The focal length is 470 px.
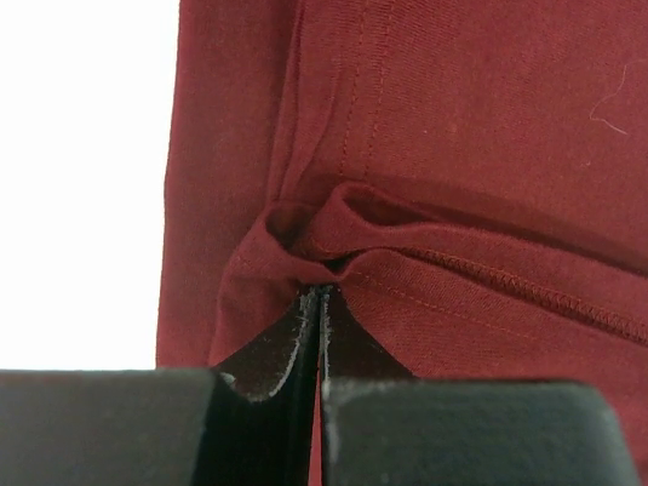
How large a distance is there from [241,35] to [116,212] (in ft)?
0.201

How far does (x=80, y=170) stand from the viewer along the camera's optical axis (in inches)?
5.14

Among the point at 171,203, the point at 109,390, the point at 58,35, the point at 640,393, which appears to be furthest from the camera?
the point at 640,393

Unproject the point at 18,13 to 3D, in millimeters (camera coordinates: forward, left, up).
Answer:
(111, 71, 53)

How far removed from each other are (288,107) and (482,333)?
100 mm

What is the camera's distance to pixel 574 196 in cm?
14.5

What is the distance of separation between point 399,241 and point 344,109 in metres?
0.042

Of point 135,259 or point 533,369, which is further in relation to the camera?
point 533,369

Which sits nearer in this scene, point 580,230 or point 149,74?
point 149,74

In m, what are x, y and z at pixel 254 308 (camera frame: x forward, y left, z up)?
(0.149, 0.021, -0.020)

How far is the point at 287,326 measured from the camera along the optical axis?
0.108 meters

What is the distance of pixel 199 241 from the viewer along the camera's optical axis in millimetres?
142

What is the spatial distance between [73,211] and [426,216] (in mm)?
103

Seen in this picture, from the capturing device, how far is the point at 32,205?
0.442ft

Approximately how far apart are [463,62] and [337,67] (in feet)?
0.111

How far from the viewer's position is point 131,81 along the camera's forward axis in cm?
12.0

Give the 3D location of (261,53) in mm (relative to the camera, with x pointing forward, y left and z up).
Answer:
(121, 16, 48)

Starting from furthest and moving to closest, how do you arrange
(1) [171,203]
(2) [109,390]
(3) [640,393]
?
(3) [640,393] → (1) [171,203] → (2) [109,390]

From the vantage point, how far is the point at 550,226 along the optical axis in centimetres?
14.9

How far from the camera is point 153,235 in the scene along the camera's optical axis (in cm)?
14.2

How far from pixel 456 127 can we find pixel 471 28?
2.6 cm

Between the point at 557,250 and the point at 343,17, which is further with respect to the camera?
the point at 557,250

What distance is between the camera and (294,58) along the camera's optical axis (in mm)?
121
